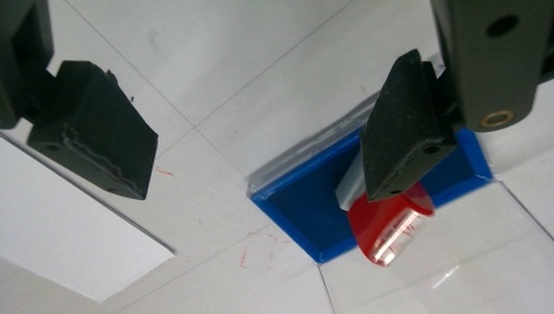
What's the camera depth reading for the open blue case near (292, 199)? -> 18.6 cm
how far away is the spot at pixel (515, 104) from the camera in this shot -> 6.2 cm
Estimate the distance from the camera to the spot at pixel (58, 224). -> 21.1 cm
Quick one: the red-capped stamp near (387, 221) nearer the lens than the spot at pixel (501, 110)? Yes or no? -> no
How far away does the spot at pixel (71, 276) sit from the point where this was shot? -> 24.3 cm
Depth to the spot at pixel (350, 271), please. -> 24.8 cm
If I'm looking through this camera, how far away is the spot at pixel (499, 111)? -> 6.5 cm
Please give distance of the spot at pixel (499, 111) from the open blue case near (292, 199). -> 13.4 cm
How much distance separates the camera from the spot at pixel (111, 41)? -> 14.8 cm
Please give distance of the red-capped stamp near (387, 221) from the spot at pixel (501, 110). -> 8.2 cm
